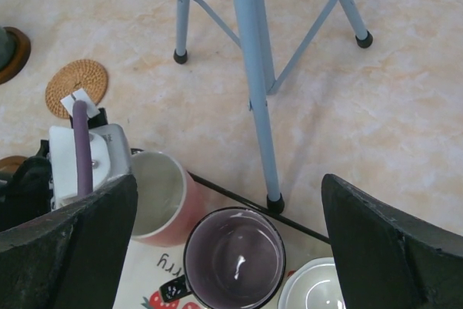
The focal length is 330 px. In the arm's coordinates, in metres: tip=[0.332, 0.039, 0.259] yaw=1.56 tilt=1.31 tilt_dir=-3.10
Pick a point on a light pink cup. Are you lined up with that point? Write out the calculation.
Light pink cup: at (159, 201)
Where the gripper would land if lowered straight down: (267, 245)
Offset right in the image ≈ -0.110 m
Offset up in the image ≈ 0.042 m
Image right, in the arm's axes = (cos(yaw), sin(yaw)) = (cos(1.56), sin(1.56)) = (0.011, 1.000)
Image up, in the arm's axes = (-sin(yaw), cos(yaw)) = (-1.000, 0.011)
Move = offset right × image right + offset up × image up = -0.110 × (0.011, 1.000) + 0.042 × (-1.000, 0.011) = (-0.043, -0.110) m
New position = tip + move = (0.332, 0.039) + (-0.043, -0.110) = (0.289, -0.071) m
Length of the move = √((-0.043)² + (-0.110)²) = 0.118 m
Lined up (within 0.02 m)? 0.118 ≥ 0.02, so no
